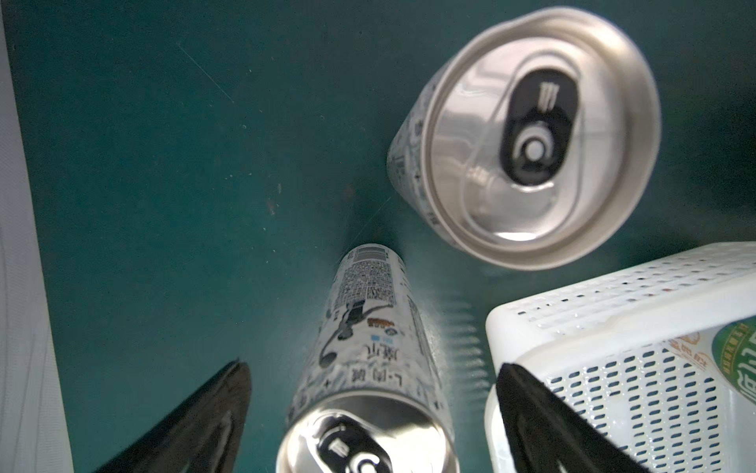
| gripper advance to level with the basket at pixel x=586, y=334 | 2.1 cm |
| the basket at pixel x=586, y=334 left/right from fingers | 9.3 cm to the right |
